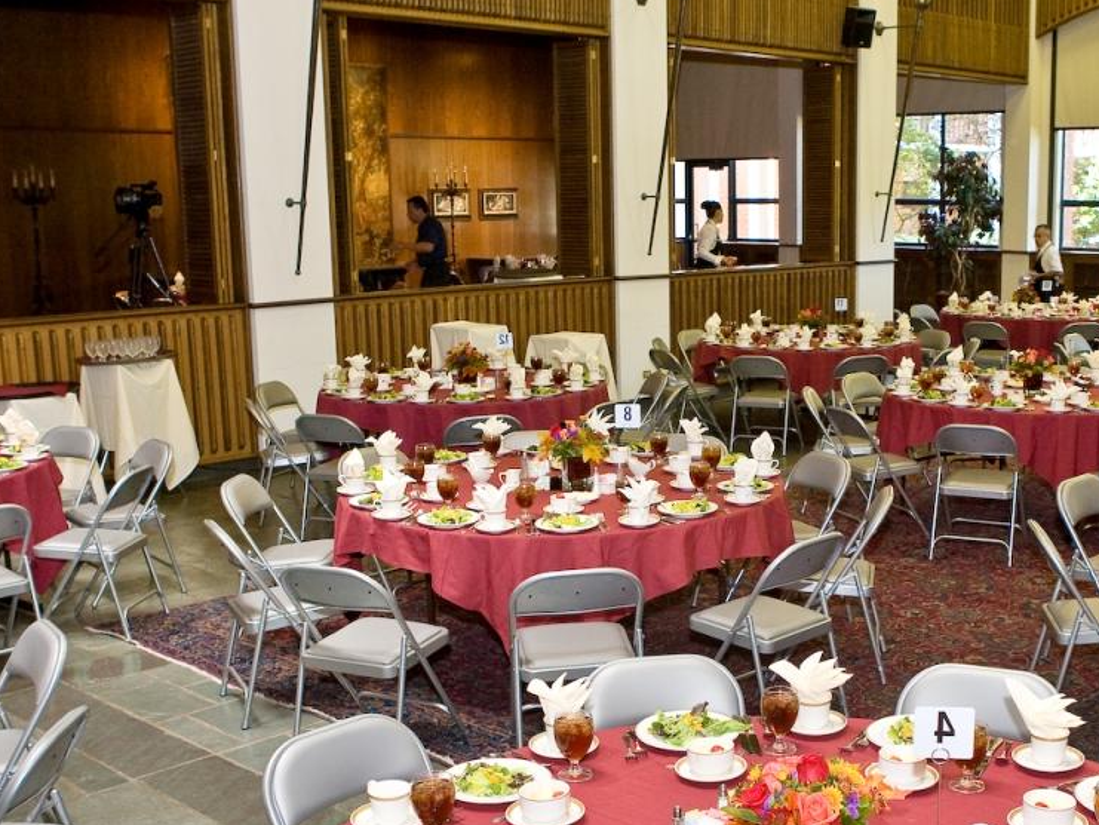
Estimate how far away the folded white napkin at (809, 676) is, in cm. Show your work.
Endpoints: (781, 659), (825, 704)
Physical size ≈ 15.2 cm
Apparent size = √((825 − 781)² + (704 − 659)²) = 63 px
Focal length ≈ 1460 px
Distance from the camera = focal length × physical size / apparent size = 1460 × 15.2 / 63 = 352.3 cm
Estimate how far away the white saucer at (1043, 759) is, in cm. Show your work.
Endpoints: (1011, 753), (1084, 761)
Physical size ≈ 17.3 cm
Apparent size = √((1084 − 1011)² + (761 − 753)²) = 73 px
Distance from the camera = focal length × physical size / apparent size = 1460 × 17.3 / 73 = 346.0 cm
